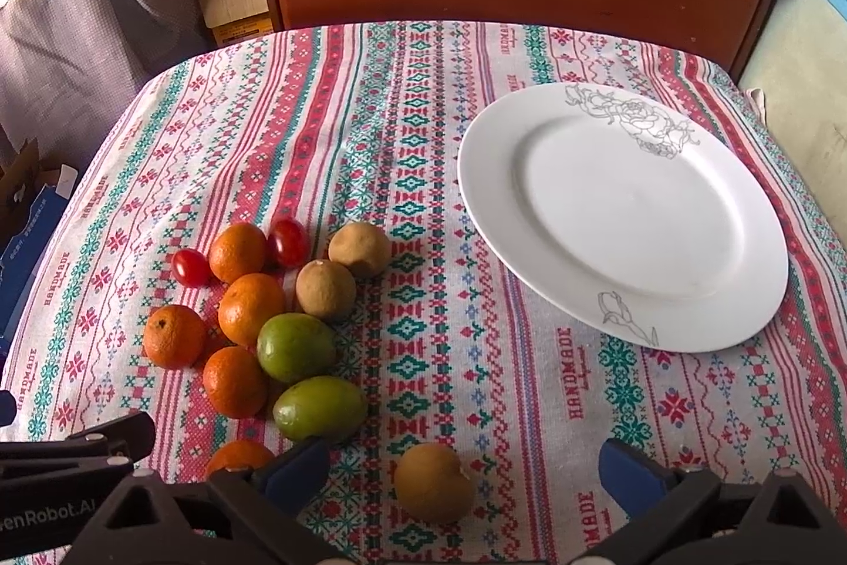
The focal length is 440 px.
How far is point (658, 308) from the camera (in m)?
0.192
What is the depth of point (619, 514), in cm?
15.9
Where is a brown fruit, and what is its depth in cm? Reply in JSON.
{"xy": [434, 483], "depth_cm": 14.4}
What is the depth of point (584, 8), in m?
0.288
